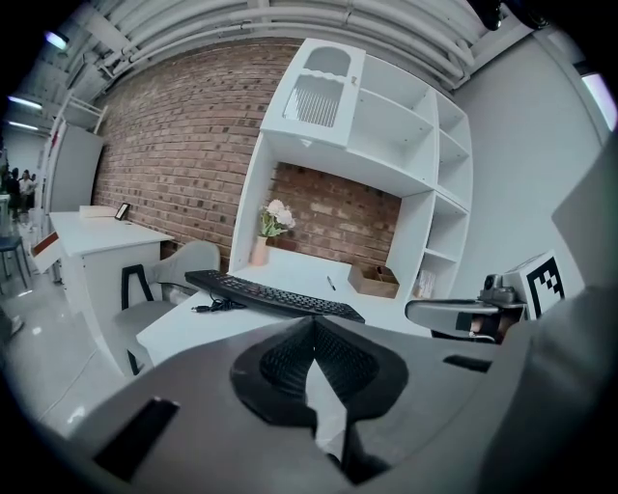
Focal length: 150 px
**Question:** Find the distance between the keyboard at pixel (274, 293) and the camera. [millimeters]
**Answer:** 363

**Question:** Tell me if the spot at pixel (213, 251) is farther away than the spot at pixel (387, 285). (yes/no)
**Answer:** Yes

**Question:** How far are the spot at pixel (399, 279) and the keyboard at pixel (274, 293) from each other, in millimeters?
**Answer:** 576

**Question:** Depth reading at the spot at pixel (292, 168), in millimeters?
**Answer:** 743

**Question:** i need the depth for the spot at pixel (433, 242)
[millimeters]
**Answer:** 732

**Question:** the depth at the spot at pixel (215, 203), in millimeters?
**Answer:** 749

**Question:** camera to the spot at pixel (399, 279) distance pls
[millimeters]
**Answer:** 620

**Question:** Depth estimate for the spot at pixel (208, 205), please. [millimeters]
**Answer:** 747

